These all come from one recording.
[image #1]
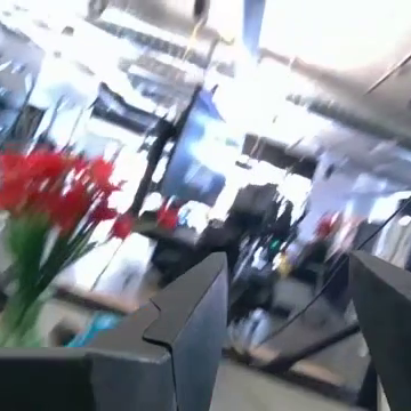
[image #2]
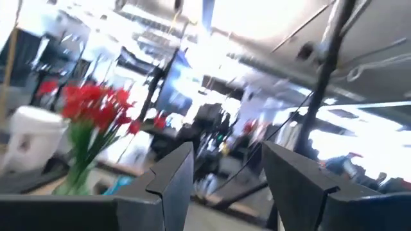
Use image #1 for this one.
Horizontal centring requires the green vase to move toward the right.
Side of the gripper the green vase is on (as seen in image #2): left
